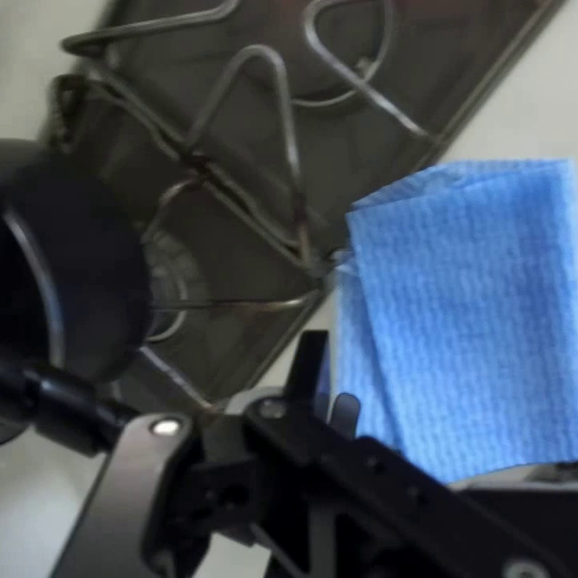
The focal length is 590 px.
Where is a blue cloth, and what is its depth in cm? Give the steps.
Pixel: (462, 319)
Edge pixels: (450, 163), (466, 476)
Size in the image = √((466 − 450)² + (476 − 163)²) = 313 px
Actual size ≈ 17.8 cm
Distance = focal length × actual size ÷ size in the image = 590 × 17.8 ÷ 313 = 33.6 cm
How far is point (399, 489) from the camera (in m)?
0.086
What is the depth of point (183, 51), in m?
0.363
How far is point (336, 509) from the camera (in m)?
0.091
